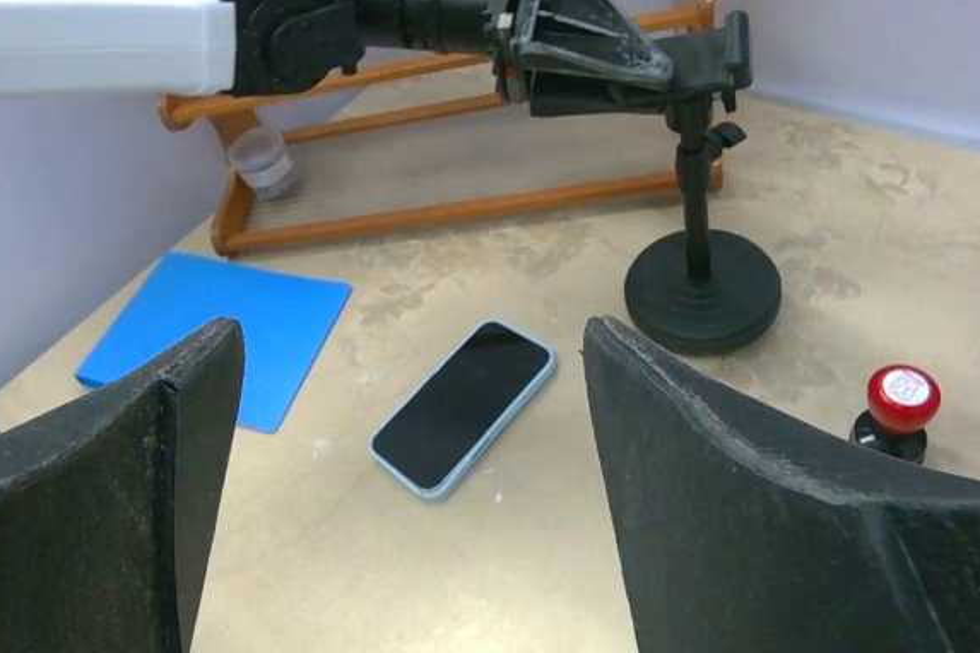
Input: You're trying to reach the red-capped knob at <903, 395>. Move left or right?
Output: right
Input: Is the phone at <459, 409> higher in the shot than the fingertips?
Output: no
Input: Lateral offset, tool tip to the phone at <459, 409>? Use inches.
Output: right by 1.2 in
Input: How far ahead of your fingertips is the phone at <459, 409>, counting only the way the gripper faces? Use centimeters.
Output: 17.9 cm
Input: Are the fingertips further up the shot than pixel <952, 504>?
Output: yes
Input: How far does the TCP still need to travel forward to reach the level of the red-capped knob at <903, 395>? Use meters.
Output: 0.115 m
